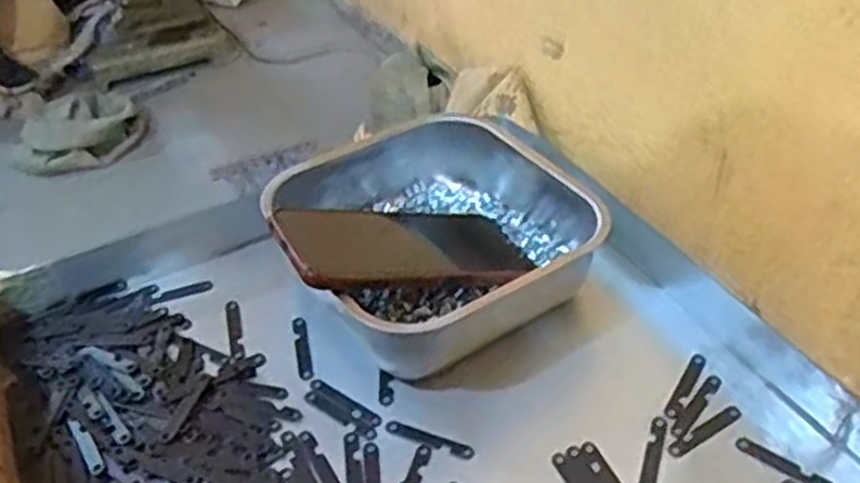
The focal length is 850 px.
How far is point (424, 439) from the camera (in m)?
0.474
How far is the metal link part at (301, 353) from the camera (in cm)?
53.3
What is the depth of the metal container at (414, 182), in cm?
56.5
